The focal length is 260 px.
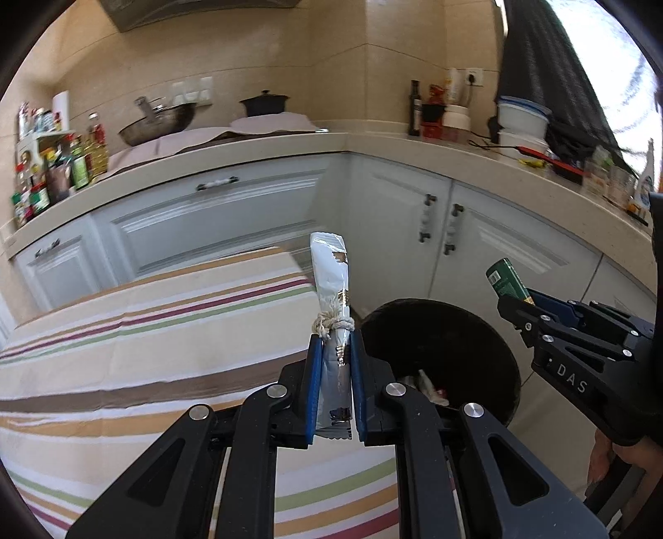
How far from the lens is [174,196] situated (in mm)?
552

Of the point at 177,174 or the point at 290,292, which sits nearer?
the point at 290,292

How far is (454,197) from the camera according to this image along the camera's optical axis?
0.477 metres

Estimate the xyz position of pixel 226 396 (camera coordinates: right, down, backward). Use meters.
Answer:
(-0.102, 0.111, -0.204)

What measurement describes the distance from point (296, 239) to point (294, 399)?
30.77 inches

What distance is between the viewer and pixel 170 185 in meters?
0.530

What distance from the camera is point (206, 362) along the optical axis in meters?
0.235

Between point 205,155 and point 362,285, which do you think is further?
point 362,285

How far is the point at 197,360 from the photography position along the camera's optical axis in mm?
236

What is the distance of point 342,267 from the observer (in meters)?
0.133

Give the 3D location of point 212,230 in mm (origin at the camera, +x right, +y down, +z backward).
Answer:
(-353, -139, -662)

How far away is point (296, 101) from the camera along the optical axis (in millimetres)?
1034

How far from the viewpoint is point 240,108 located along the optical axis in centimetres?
92.6

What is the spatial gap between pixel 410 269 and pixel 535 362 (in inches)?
23.54

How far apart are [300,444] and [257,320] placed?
0.798 feet

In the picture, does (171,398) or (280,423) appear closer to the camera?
(280,423)

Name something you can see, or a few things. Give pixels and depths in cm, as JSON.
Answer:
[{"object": "table", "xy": [145, 331], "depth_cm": 26.3}, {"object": "bin", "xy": [468, 331], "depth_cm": 40.0}, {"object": "silver foil packet", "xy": [331, 285], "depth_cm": 13.0}, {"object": "wok", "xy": [159, 120], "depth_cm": 53.5}, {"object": "black pot", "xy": [264, 103], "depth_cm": 74.3}]

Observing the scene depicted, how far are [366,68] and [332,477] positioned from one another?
1028 mm
